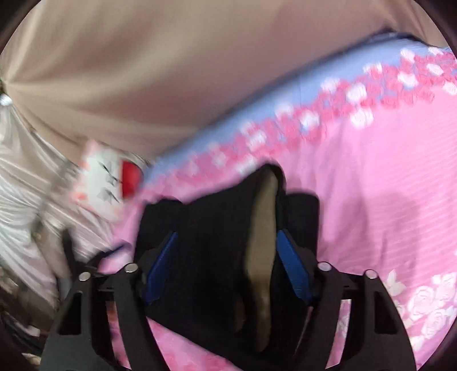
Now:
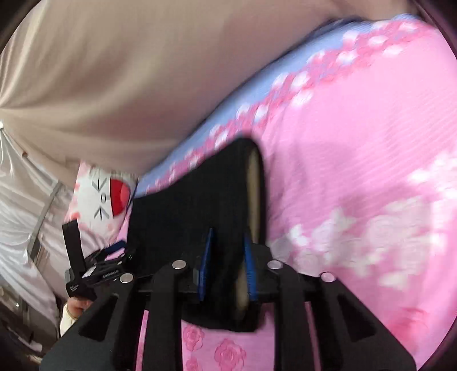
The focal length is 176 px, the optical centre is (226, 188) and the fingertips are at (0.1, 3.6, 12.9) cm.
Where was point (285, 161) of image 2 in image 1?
[341, 199]
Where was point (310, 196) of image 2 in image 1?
[369, 252]
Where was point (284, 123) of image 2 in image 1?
[343, 144]
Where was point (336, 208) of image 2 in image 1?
[392, 271]
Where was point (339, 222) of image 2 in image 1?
[391, 286]
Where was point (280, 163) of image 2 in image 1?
[335, 199]
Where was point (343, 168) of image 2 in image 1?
[404, 227]
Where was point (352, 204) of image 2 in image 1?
[405, 270]
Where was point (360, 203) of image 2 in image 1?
[412, 271]
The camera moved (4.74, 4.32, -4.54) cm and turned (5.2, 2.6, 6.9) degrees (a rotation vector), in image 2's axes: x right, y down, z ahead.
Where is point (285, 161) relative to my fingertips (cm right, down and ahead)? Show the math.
Same point in image 1: (341, 199)
Lens distortion: too large to triangulate
Depth by eye ≈ 21.2 cm
Right of the camera ≈ 7.4 cm
Down from the camera ≈ -3.4 cm
From the fingertips = (right, down, depth) - fingertips = (7.4, -3.4, 21.2) - (0.1, 3.6, 12.9) = (7.3, -7.0, 8.3) cm
Between the fingers? no
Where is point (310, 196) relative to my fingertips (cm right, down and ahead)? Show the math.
Same point in image 1: (369, 252)
Lens distortion: too large to triangulate
Depth by eye ≈ 15.7 cm
Right of the camera ≈ 8.1 cm
Down from the camera ≈ 0.8 cm
From the fingertips = (right, down, depth) - fingertips = (8.1, 0.8, 15.7) - (0.1, 3.6, 12.9) = (8.0, -2.8, 2.8) cm
Between the fingers? no
